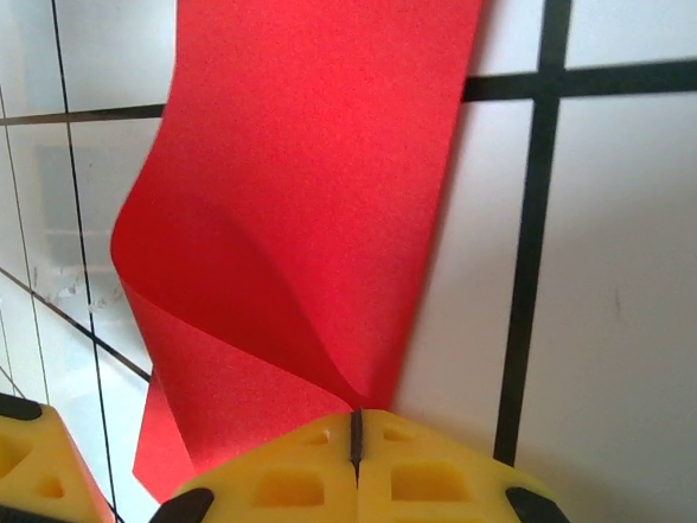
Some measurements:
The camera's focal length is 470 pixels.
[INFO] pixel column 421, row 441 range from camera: 76 millimeters
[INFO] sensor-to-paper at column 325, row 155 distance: 96 millimeters
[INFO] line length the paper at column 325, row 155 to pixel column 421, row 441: 57 millimeters
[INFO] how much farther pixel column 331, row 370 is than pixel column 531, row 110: 33 millimeters
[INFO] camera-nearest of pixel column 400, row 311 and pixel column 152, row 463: pixel column 400, row 311
